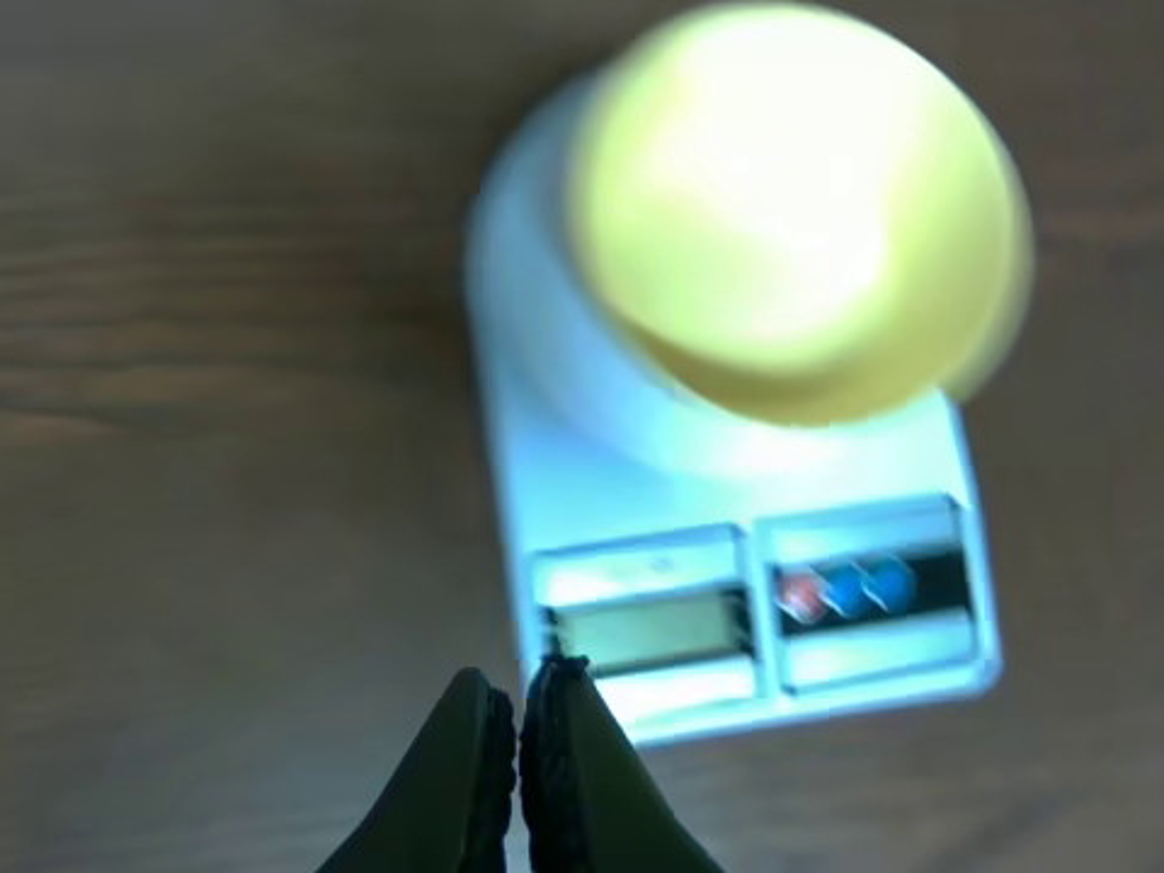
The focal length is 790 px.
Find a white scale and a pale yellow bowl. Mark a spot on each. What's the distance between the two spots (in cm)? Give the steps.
White scale: at (769, 595), depth: about 24.9 cm
Pale yellow bowl: at (801, 214), depth: about 24.9 cm
Gap in the image plane: about 12.1 cm
Depth gap = 24.9 - 24.9 = 0.0 cm
Straight-line distance = sqrt(gap in the image plane^2 + depth gap^2) = sqrt(12.1^2 + 0.0^2) = 12.1 cm
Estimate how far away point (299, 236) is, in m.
0.282
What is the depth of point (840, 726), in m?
0.261
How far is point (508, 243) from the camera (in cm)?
24.9
